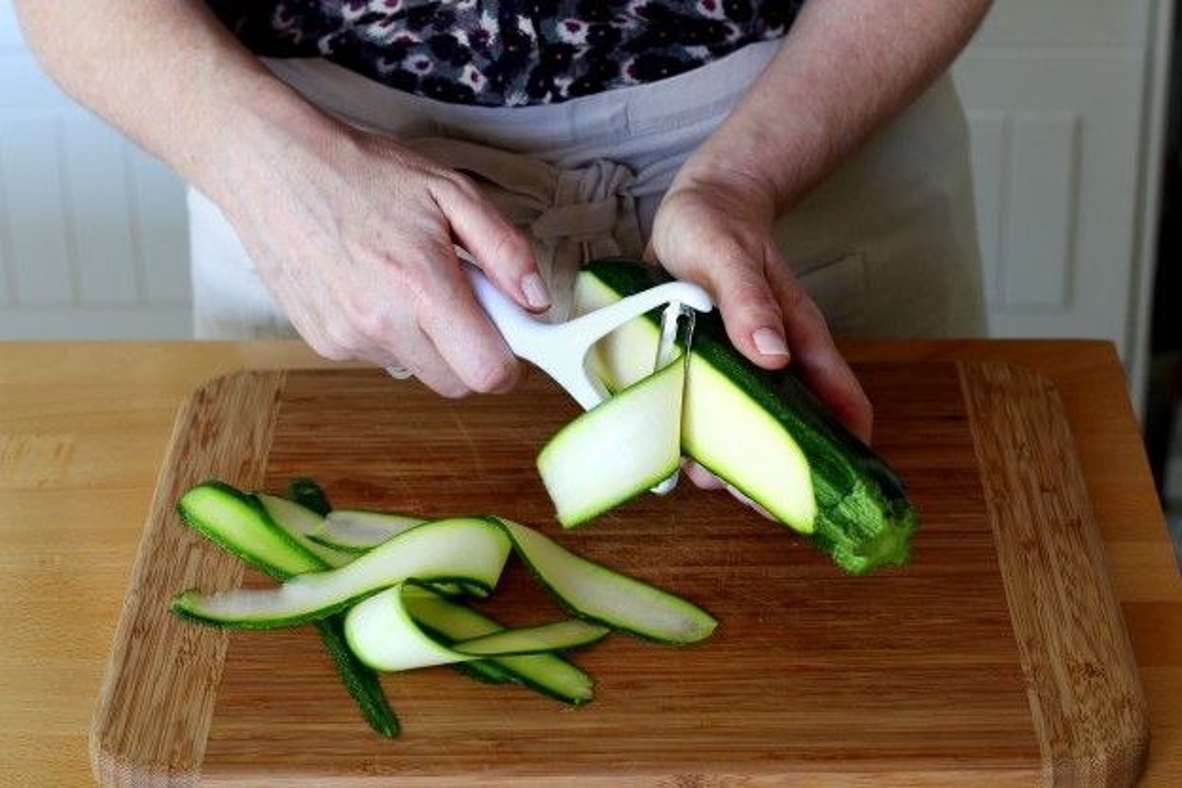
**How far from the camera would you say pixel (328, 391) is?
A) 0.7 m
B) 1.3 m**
B) 1.3 m

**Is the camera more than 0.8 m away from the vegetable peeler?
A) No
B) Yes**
B) Yes

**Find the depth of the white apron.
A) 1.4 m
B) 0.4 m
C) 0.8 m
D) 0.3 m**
A) 1.4 m

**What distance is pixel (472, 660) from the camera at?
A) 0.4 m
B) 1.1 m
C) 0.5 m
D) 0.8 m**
B) 1.1 m

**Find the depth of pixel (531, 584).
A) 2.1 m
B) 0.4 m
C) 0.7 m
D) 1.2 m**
D) 1.2 m

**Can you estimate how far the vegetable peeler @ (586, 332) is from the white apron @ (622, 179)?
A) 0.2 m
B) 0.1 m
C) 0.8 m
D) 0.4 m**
A) 0.2 m

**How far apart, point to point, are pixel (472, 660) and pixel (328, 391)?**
0.2 m.

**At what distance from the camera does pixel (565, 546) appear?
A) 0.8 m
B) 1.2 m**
B) 1.2 m

